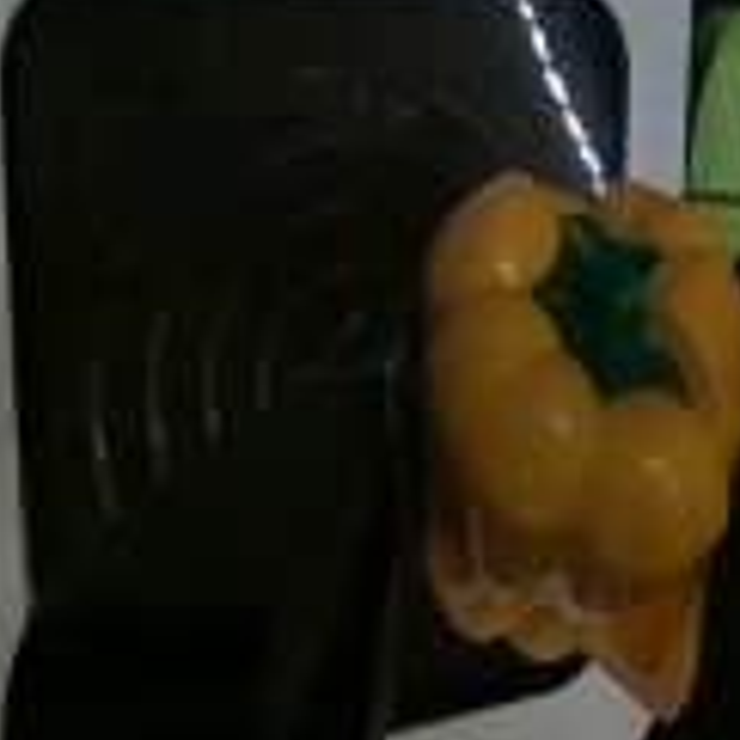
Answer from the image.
Operator: Distance, the point at (x=247, y=76) to the point at (x=149, y=266), in inches? A rough figure will do.
Robot: 1 inch.
Operator: the depth at the point at (x=266, y=9), in inches? A rough figure will do.
Robot: 7 inches.
Operator: Tell me how far into the scene the point at (x=149, y=266) sits, measured from the camera. Report lengths in inches. A rough figure will do.
Robot: 7 inches.
Operator: Checking: how far is the point at (x=113, y=162) from my camera right now, in inches? A rough figure will do.
Robot: 7 inches.
Operator: From the camera, how far is the point at (x=180, y=162), in inches? A rough figure will do.
Robot: 7 inches.
